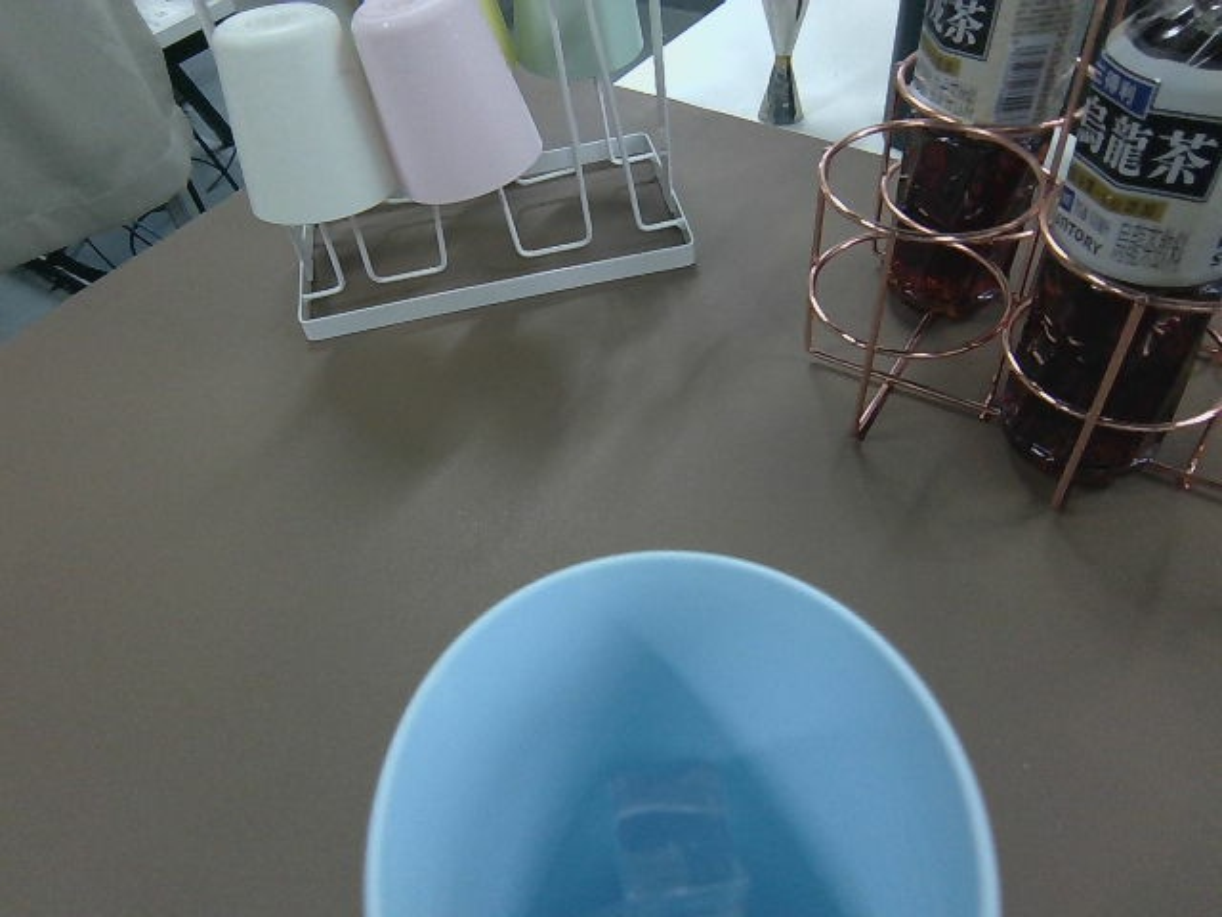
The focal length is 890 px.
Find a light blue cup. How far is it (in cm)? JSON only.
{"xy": [634, 660], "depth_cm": 16.0}
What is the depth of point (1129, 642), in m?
0.334
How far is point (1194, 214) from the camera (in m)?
0.281
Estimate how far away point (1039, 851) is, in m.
0.290
